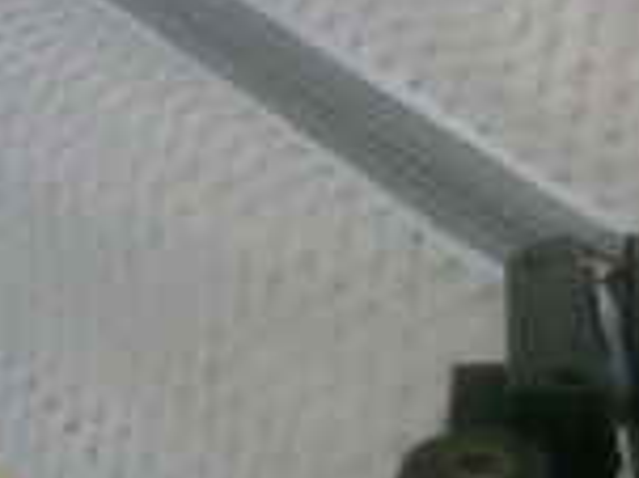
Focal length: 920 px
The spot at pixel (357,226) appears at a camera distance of 17.1 centimetres.
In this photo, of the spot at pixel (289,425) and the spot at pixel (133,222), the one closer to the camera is the spot at pixel (289,425).
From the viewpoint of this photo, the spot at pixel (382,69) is 17.9 centimetres away.
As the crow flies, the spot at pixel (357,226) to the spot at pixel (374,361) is 2.5 centimetres.
